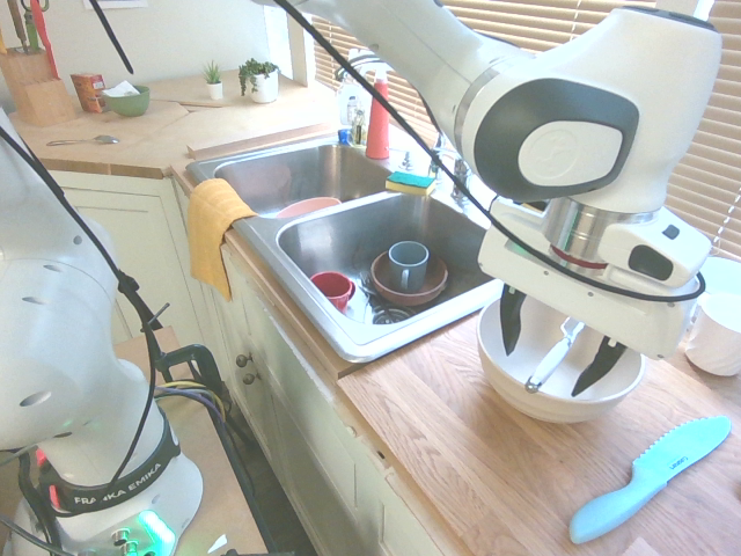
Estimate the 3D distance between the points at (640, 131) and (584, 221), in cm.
7.8
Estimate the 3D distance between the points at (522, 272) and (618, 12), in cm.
23.2
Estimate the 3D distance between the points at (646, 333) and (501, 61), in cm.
25.5
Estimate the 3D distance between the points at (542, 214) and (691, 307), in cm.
14.4
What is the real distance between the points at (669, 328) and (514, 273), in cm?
14.3
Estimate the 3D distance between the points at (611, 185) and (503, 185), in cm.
9.0
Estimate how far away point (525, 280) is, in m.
0.462
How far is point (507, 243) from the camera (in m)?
0.463
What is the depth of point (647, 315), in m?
0.384
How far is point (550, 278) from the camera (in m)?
0.439
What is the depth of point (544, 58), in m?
0.304
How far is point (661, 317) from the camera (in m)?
0.376
